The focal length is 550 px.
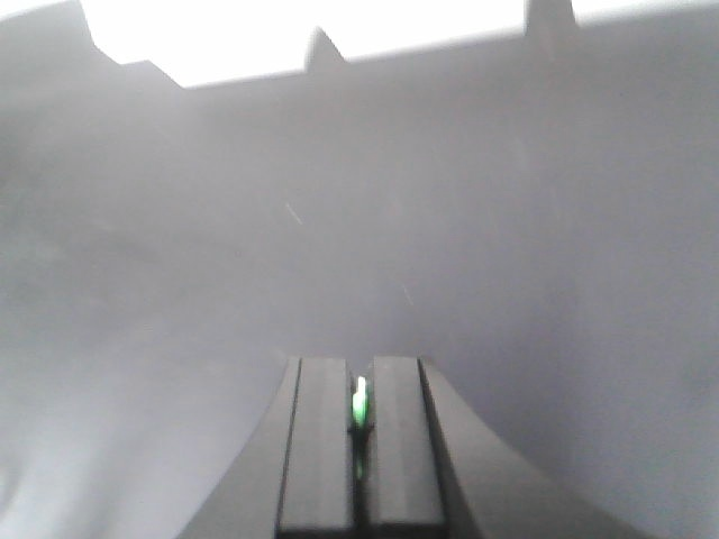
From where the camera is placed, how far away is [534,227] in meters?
0.287

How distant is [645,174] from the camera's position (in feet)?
0.912

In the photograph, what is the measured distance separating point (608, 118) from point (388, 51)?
16.4cm

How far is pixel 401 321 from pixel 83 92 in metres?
0.478

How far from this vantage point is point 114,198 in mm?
454

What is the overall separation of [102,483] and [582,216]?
290 millimetres

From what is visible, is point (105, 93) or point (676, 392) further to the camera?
point (105, 93)

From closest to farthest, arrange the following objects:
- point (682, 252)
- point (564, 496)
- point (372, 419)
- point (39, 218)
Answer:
1. point (564, 496)
2. point (372, 419)
3. point (682, 252)
4. point (39, 218)

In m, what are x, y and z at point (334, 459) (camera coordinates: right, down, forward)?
(-0.004, 0.032, 0.084)

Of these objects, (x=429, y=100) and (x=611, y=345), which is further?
(x=429, y=100)

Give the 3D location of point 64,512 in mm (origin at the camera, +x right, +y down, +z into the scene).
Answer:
(-159, 141, 302)

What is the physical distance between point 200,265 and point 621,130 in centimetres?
26.6

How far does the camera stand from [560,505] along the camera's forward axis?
2.67 inches

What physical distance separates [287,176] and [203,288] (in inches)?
3.72

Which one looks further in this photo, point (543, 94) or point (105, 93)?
point (105, 93)

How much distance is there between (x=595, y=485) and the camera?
21.5 cm

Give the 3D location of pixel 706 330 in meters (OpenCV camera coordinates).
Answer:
(0.142, 0.032, 0.229)

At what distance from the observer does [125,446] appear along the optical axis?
311 mm

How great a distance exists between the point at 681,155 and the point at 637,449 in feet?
0.482

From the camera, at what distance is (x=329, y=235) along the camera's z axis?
13.37 inches

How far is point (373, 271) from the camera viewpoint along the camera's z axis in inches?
12.26

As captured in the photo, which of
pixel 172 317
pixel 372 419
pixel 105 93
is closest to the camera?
pixel 372 419

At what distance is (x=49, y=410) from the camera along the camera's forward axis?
1.144 ft
